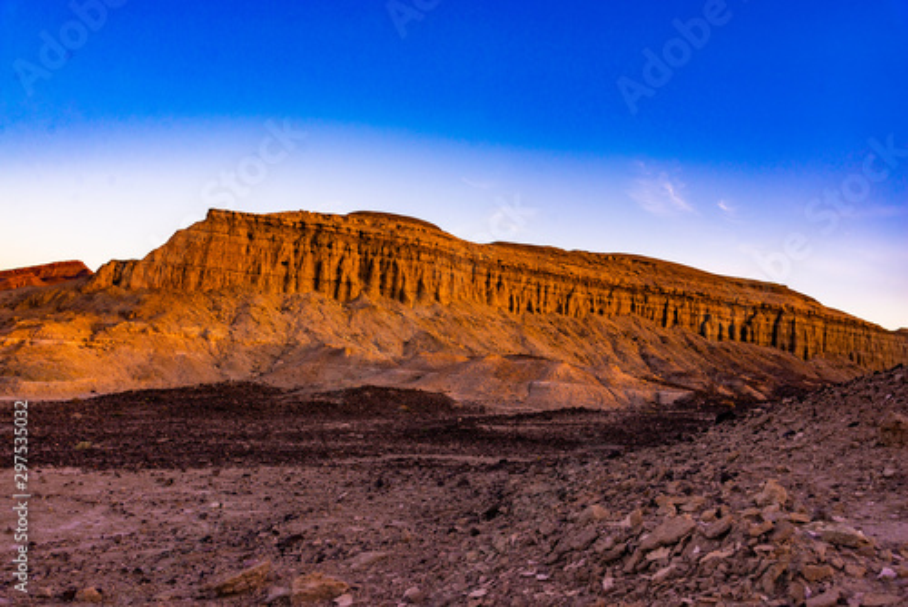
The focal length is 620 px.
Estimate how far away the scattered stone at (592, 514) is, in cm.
644.5
